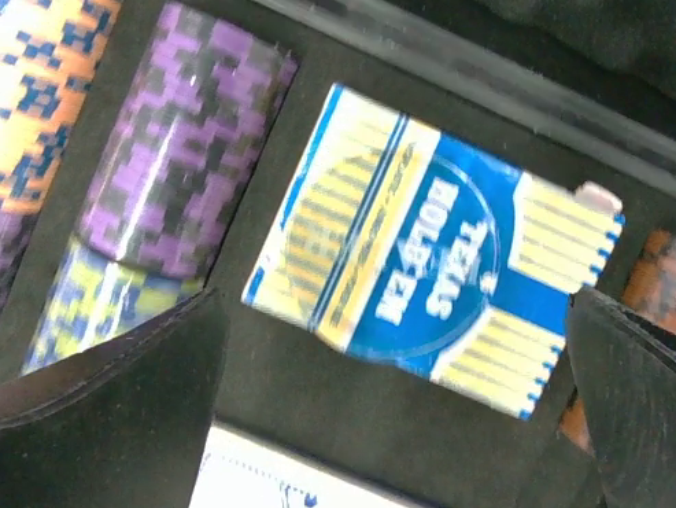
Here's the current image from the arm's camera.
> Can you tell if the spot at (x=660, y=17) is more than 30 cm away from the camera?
No.
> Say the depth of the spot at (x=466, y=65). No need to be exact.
Approx. 16 cm.
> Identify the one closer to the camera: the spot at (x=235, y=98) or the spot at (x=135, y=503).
The spot at (x=135, y=503).
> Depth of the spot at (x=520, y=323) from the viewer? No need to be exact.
Approx. 16 cm.
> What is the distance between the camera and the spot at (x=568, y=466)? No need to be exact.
Approx. 20 cm.
